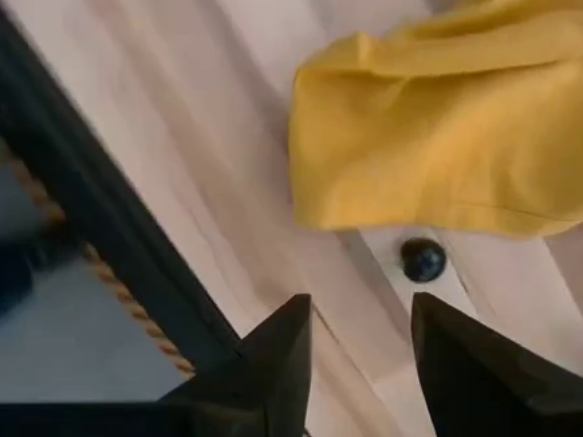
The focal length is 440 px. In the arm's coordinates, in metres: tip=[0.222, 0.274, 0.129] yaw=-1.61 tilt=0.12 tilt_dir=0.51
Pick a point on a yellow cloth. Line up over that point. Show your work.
Yellow cloth: at (542, 110)
Going straight down, the gripper lands at: (361, 214)
Gap right in the picture ≈ 0.091 m
Gap up in the picture ≈ 0.053 m
Picture right, in the arm's axes = (cos(yaw), sin(yaw)) = (cos(-1.61), sin(-1.61)) = (-0.039, -0.999)
Picture up, in the arm's axes = (-sin(yaw), cos(yaw)) = (0.999, -0.039)
Move = gap right × picture right + gap up × picture up = 0.091 × (-0.039, -0.999) + 0.053 × (0.999, -0.039) = (0.049, -0.093) m
New position = tip + move = (0.222, 0.274) + (0.049, -0.093) = (0.271, 0.181) m
Length of the move = √(0.049² + (-0.093)²) = 0.105 m
Lined up already (within 0.02 m)? 0.105 ≥ 0.02, so no
